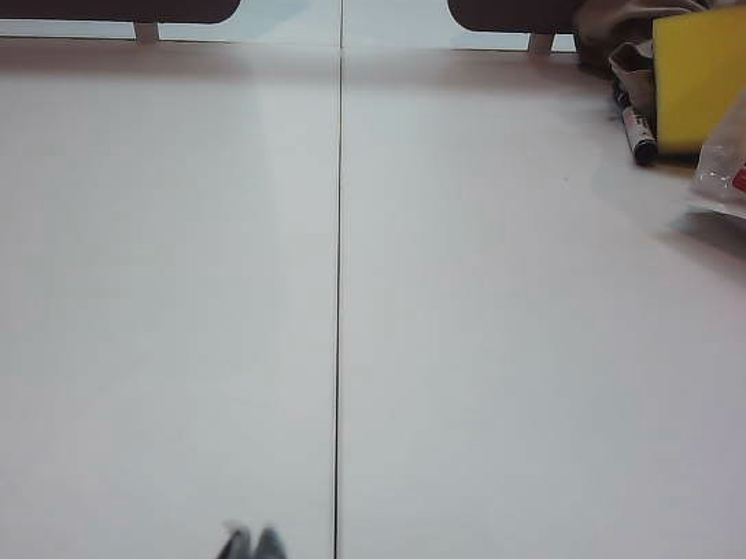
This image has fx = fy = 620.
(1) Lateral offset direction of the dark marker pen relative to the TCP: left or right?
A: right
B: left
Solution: A
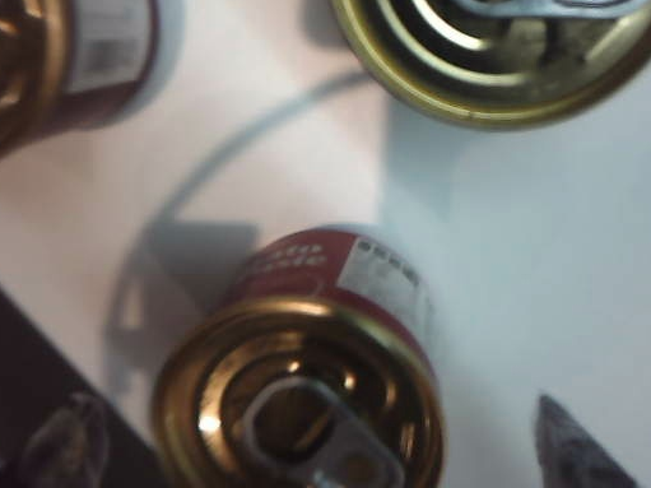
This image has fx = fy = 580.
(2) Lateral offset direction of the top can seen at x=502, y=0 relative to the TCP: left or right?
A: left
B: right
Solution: B
